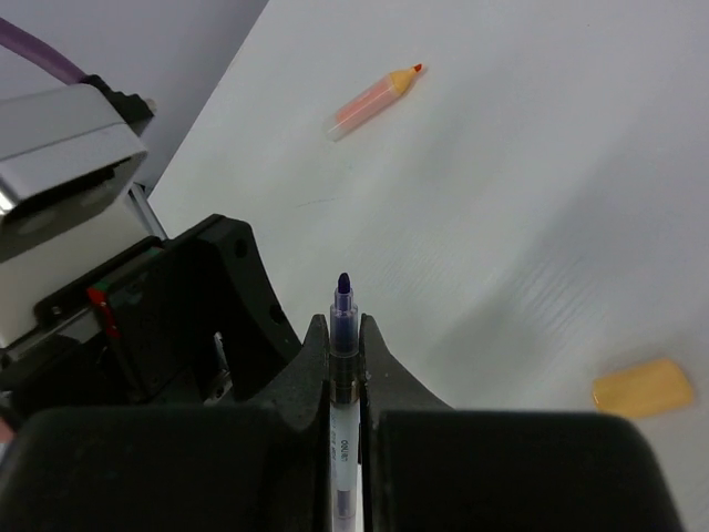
The side of the gripper that the orange-ended pen is on is the right.
The approach depth from the fingertips to the orange-ended pen is about 0.272 m.
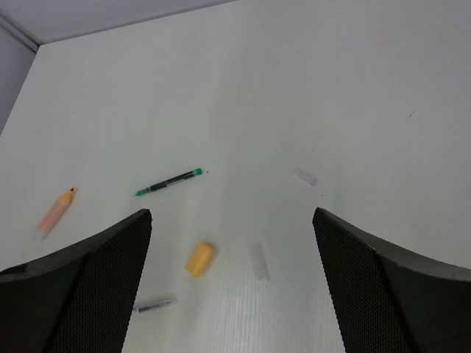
The side of the gripper that the green pen is on is the left.
The approach depth from the fingertips to the green pen is about 0.205 m.
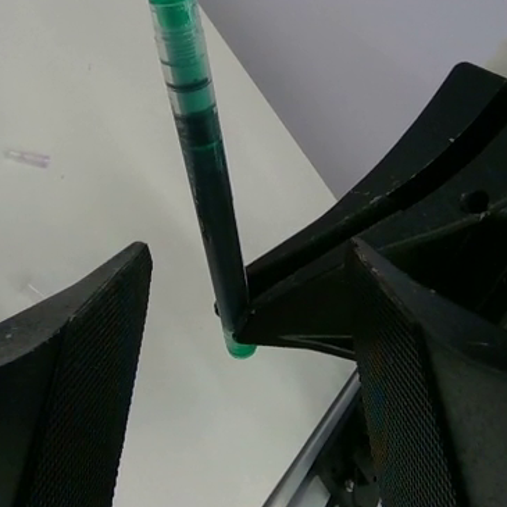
The side of the gripper that the green pen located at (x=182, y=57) is on is the left.
The approach depth from the fingertips to the green pen is about 0.008 m.
